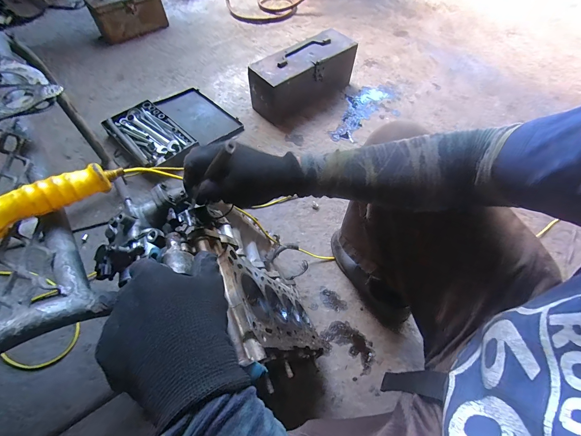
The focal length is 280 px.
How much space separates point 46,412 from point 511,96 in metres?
1.95

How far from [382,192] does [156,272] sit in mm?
260

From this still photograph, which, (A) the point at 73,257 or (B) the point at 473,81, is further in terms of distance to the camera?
(B) the point at 473,81

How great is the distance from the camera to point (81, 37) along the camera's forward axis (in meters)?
1.48

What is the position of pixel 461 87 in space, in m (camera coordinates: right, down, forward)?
(0.822, -0.624, 1.339)

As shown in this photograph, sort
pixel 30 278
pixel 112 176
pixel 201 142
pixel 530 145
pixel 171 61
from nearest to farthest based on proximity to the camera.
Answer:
pixel 530 145 < pixel 30 278 < pixel 112 176 < pixel 201 142 < pixel 171 61

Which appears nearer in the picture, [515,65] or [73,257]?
[73,257]

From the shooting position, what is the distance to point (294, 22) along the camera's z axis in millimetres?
1644

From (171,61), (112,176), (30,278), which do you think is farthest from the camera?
(171,61)

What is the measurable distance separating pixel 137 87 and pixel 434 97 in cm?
134.7

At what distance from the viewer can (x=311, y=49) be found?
3.588 ft

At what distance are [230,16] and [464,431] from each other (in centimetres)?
197.6

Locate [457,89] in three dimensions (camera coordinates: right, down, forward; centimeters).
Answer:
(79.6, -61.2, 133.1)

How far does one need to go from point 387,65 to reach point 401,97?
27.5cm

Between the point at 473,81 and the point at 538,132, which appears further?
the point at 473,81

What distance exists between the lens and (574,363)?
0.20 m

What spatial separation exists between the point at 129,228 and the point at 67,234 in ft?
0.73

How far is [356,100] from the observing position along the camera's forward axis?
1251mm

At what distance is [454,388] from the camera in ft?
1.06

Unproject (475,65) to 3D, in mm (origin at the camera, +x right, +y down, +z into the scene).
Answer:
(942, -779, 1427)

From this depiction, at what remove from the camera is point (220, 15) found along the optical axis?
1.63 metres

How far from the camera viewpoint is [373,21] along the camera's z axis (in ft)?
5.54

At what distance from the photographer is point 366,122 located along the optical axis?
3.810ft
